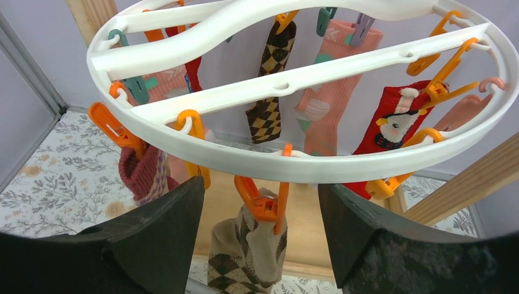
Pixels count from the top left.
(1) If you rotated this photo by 180 degrees, would the orange clip at x=269, y=214 be the lower of the two, compared with the argyle sock at x=264, y=116?
Solution: No
(2) If the picture were mirrored top-to-bottom, would the orange clip at x=269, y=214 then sit nearer the top edge than the argyle sock at x=264, y=116?
Solution: Yes
(3) Suppose a radar at the camera lens pinged once. Would the echo off the orange clip at x=269, y=214 arrive after the echo off the pink sock at x=319, y=108?
Solution: No
(4) If I slice the image with a vertical cut through the gripper, which piece, left or right, would not contain the pink sock at x=319, y=108?
Solution: Left
